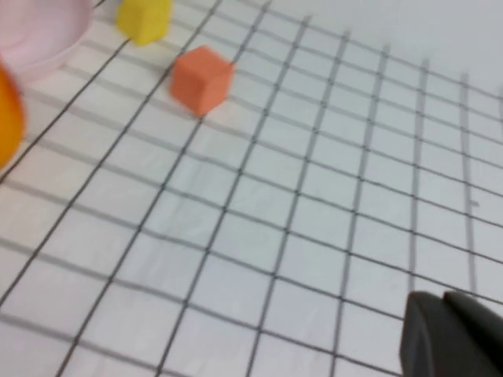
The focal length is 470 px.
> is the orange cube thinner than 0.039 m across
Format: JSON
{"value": false}
